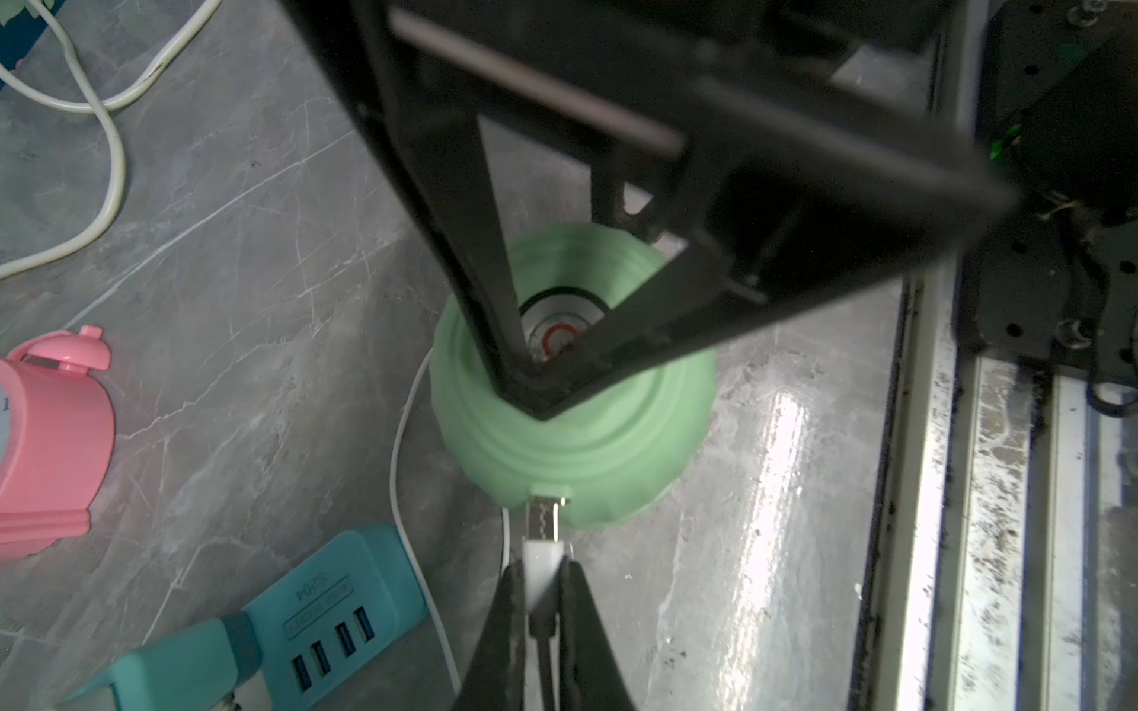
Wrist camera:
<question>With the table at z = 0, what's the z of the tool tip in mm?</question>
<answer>The drop is 100 mm.</answer>
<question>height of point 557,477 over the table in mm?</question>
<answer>It's 105 mm up.</answer>
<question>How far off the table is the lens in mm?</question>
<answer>It's 205 mm up.</answer>
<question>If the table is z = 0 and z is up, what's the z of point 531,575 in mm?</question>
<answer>It's 111 mm up.</answer>
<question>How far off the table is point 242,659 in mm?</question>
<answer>Its height is 28 mm.</answer>
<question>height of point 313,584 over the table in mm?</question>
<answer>It's 26 mm up.</answer>
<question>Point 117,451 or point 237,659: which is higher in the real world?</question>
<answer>Point 237,659 is higher.</answer>
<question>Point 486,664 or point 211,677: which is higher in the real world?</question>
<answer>Point 486,664 is higher.</answer>
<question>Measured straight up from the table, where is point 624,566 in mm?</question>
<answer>It's 0 mm up.</answer>
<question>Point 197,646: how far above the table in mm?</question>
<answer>Its height is 35 mm.</answer>
